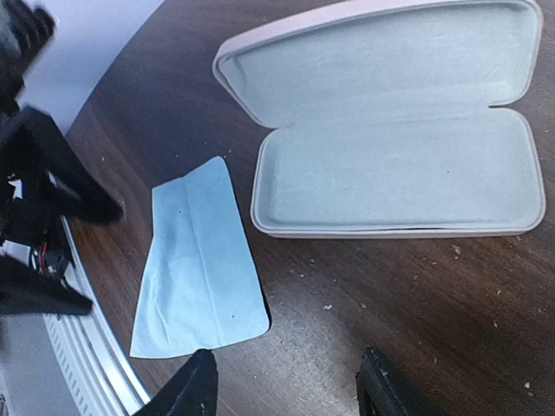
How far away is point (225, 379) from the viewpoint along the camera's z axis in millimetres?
166

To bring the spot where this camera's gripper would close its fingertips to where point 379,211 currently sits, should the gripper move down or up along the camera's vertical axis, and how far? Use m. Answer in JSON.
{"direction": "up", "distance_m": 0.052}

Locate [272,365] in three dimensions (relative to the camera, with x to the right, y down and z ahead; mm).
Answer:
(-5, 94, 156)

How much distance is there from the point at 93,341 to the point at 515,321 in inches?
13.38

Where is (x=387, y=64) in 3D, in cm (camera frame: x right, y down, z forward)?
(5.4, -7.3, 13.4)

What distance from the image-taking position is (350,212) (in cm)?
16.1

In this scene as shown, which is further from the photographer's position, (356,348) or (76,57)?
(76,57)

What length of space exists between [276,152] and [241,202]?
0.041m

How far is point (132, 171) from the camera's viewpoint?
0.887 ft

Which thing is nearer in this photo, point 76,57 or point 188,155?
point 188,155

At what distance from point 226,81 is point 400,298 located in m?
0.150

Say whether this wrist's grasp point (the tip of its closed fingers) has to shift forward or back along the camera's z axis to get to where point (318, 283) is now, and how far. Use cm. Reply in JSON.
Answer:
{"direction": "forward", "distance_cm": 6.8}

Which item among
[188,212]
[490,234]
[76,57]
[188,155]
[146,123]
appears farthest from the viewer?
[76,57]

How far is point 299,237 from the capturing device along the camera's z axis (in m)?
0.167

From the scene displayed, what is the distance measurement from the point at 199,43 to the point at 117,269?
0.840ft

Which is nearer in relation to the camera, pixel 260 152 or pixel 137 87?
pixel 260 152

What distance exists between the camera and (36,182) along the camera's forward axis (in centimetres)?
13.3

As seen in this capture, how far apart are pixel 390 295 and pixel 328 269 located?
38mm

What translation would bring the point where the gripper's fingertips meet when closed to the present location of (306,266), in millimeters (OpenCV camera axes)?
(12, -20, 74)

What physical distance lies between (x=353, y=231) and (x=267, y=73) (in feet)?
0.321

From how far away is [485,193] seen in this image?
0.427 feet

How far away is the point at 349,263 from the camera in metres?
0.156

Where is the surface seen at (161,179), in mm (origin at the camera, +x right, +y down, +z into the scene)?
(-106, -23, 245)

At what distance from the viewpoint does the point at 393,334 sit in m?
0.134

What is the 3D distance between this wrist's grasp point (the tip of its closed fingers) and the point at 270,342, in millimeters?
75

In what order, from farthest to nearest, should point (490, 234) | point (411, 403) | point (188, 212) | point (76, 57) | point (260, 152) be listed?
point (76, 57) > point (188, 212) > point (260, 152) > point (490, 234) > point (411, 403)

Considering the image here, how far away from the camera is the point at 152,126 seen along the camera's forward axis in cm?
27.8
